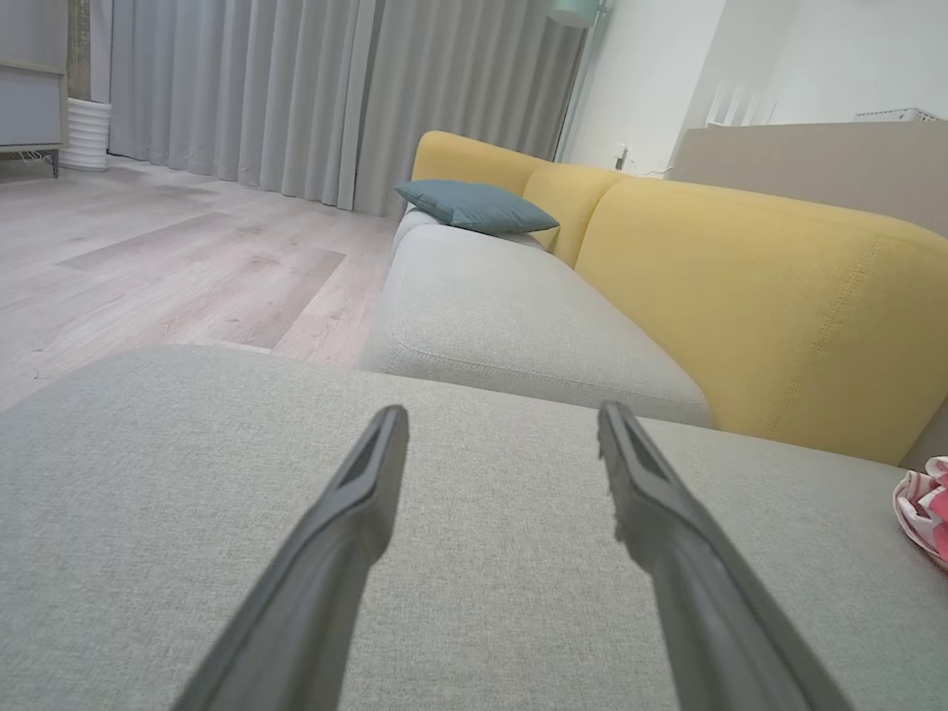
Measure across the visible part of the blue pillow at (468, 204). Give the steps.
Real size ≈ 65.6 cm
Endpoints: (396, 187), (558, 226)
Apparent size = √((558 - 396)² + (226 - 187)²) = 167 px
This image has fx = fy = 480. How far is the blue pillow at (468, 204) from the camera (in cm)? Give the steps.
Depth = focal length · real size / apparent size = 480 · 65.6 / 167 = 188.6 cm
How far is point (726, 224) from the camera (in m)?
0.946
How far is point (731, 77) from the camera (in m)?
1.744
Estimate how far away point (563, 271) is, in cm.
140.8
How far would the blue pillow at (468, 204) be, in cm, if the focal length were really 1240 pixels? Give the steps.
Depth = focal length · real size / apparent size = 1240 · 65.6 / 167 = 487.1 cm
